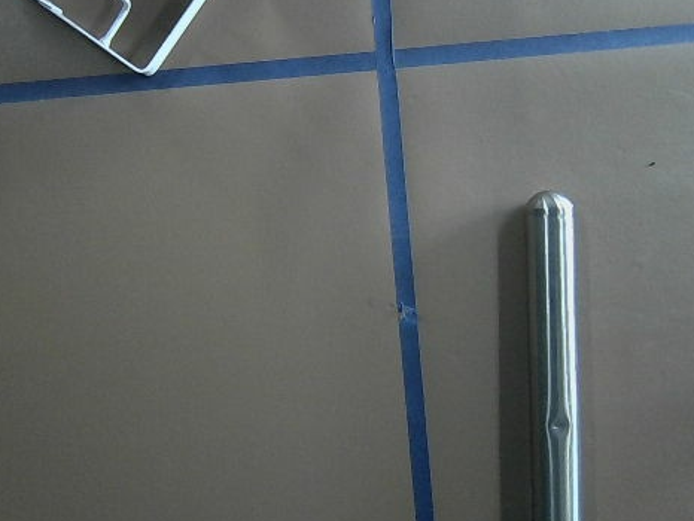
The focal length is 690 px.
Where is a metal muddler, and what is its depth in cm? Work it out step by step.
Location: (553, 332)
Endpoints: (530, 372), (576, 371)
Apparent span = sqrt((576 - 530)^2 + (372 - 371)^2) = 46 px
True span ≈ 2.3 cm
Distance = focal length * true span / apparent span = 690 * 2.3 / 46 = 34.5 cm
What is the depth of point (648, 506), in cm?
37.5
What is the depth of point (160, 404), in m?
0.36
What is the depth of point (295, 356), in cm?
36.6
